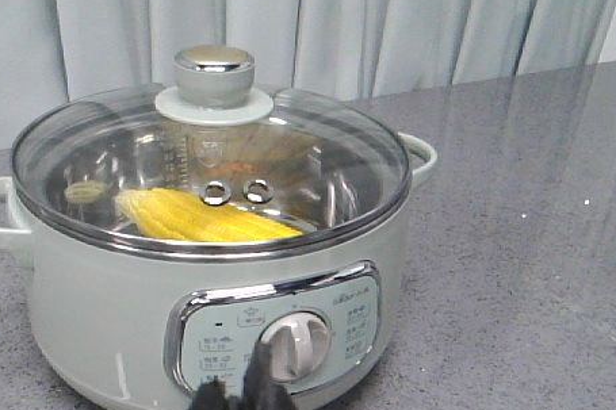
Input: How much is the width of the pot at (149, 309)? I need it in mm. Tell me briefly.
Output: The pot at (149, 309) measures 251 millimeters across.
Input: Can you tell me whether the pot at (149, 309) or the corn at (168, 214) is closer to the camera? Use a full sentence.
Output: Of the pot at (149, 309) and the corn at (168, 214), the camera is closer to the pot.
